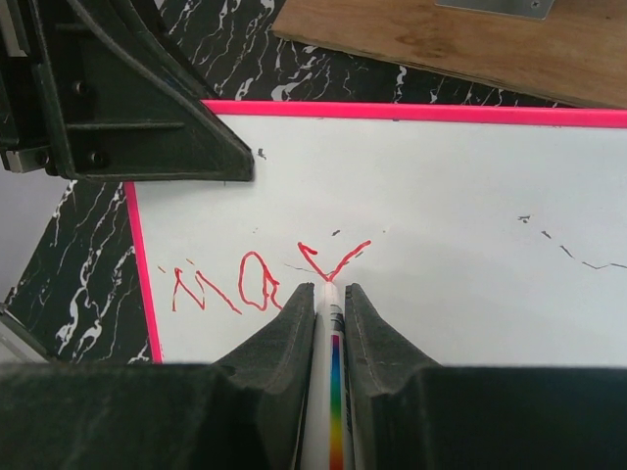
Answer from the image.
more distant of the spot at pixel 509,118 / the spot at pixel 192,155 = The spot at pixel 192,155.
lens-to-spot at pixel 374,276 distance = 0.183 m.
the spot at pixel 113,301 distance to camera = 0.473 m.
